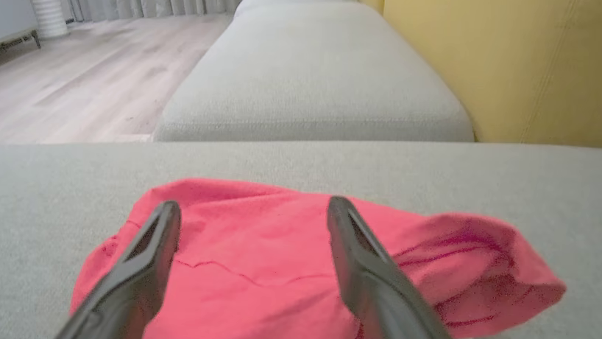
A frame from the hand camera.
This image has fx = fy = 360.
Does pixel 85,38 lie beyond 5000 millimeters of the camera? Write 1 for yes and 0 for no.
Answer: 0
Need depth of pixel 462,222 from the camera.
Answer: 183 millimeters
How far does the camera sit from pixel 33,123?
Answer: 1457 millimeters
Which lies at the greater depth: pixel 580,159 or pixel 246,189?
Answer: Pixel 580,159
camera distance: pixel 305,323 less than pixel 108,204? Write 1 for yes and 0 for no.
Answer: 1
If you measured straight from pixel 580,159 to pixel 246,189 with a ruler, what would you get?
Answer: 377 millimeters
